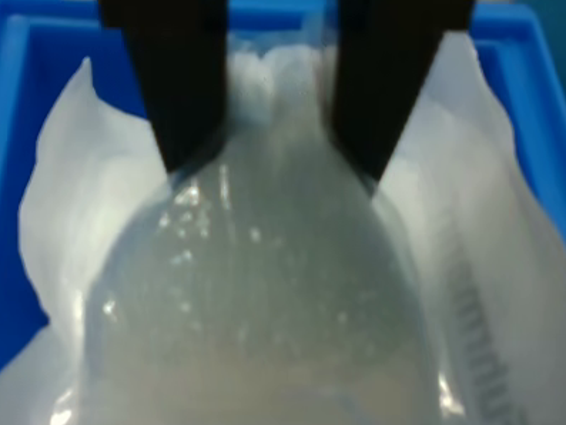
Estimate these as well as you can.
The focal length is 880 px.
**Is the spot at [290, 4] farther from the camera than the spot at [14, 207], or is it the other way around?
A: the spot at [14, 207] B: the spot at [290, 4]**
B

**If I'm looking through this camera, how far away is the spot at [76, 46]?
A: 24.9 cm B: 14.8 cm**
A

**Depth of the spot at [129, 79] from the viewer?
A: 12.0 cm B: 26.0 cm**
B

